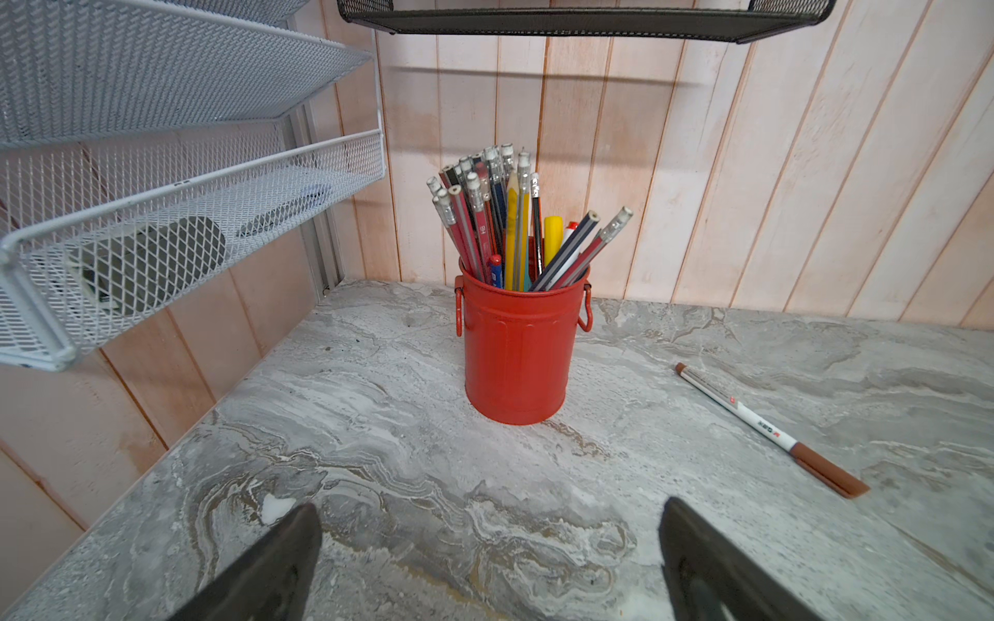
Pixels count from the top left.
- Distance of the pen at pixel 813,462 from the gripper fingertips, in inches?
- 11.1in
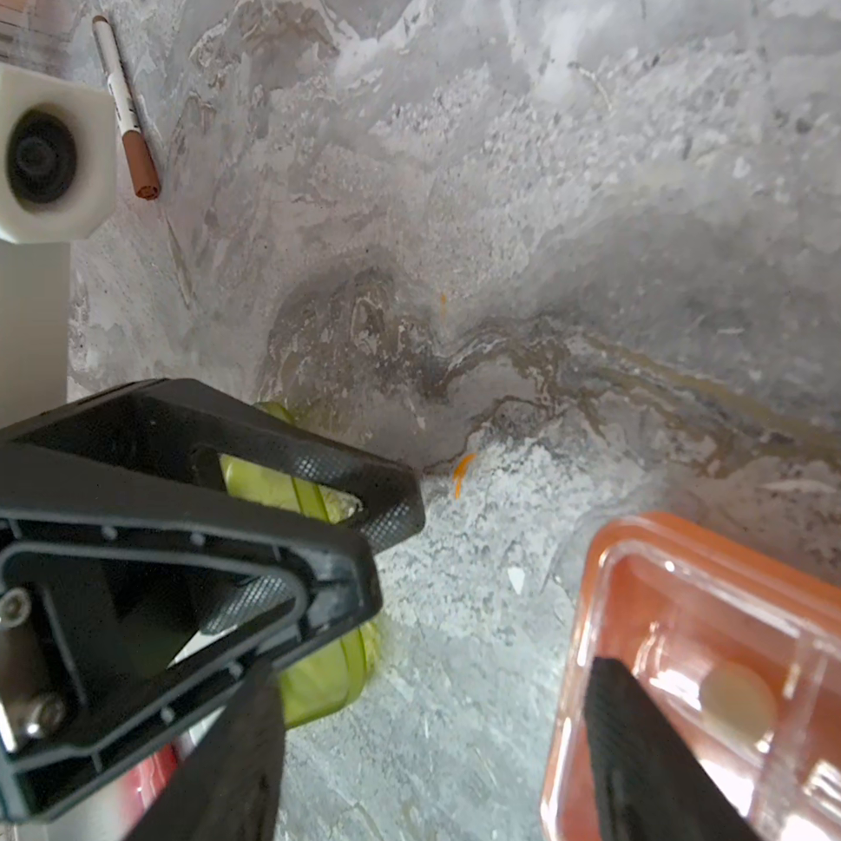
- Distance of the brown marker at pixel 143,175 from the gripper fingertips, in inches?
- 11.7in
